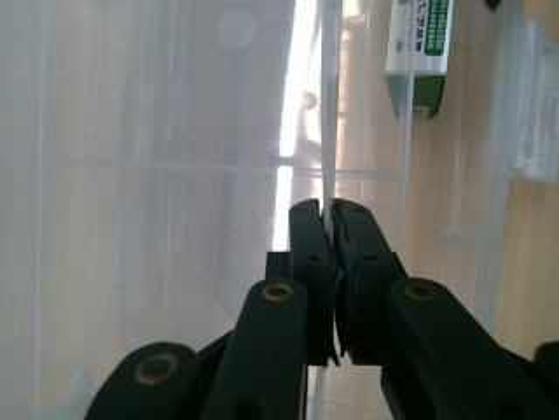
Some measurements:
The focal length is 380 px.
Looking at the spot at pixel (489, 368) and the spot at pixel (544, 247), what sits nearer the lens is the spot at pixel (489, 368).
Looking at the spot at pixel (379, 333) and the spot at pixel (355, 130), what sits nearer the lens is the spot at pixel (379, 333).
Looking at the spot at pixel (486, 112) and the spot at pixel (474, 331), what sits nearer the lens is the spot at pixel (474, 331).
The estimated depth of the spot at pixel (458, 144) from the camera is 25.2 centimeters.
